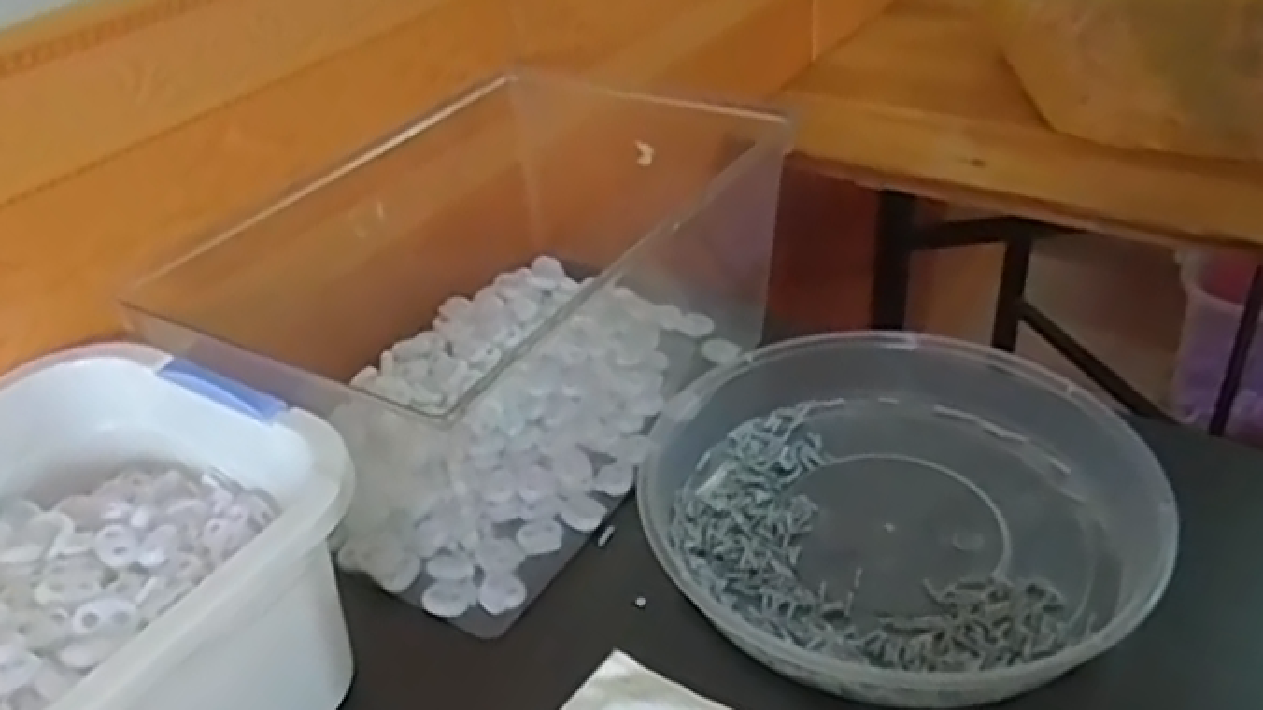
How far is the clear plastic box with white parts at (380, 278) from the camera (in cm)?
59.1
